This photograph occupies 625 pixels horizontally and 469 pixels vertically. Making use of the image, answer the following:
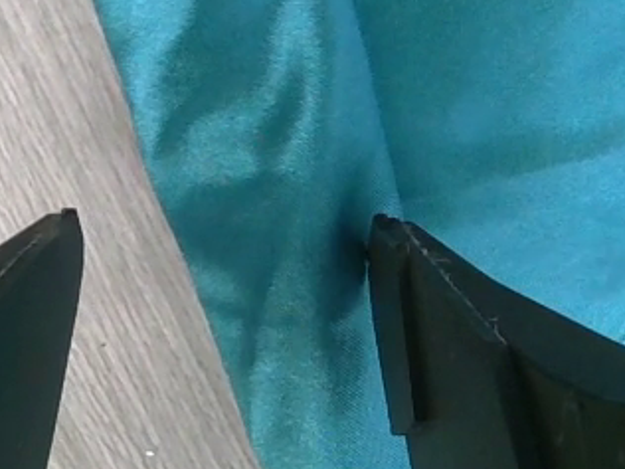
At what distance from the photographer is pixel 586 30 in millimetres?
164

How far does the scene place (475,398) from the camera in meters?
0.094

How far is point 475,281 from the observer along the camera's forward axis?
112 mm

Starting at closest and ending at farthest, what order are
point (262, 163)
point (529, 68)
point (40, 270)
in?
point (40, 270) < point (262, 163) < point (529, 68)

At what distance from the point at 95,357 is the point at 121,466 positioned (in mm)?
35

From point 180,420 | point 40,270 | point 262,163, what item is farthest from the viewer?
point 180,420

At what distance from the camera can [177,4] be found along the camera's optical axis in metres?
0.137

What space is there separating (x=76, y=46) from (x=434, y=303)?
102mm

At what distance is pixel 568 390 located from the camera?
7.0 centimetres

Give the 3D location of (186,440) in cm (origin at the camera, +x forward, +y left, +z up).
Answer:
(21.2, 3.4, -5.5)

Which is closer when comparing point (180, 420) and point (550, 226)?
point (550, 226)

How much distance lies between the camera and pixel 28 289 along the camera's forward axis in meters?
0.112

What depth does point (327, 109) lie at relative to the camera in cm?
14.3

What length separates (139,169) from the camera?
0.588ft

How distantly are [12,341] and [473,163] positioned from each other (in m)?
0.110

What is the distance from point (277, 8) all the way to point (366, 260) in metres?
0.052

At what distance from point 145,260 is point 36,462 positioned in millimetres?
74

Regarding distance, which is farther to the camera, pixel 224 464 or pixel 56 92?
pixel 224 464

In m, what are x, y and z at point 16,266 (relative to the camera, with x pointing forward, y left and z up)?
(0.110, 0.043, -0.005)

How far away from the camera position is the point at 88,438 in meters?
0.213

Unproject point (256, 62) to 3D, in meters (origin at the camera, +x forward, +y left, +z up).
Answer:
(0.140, 0.010, 0.032)
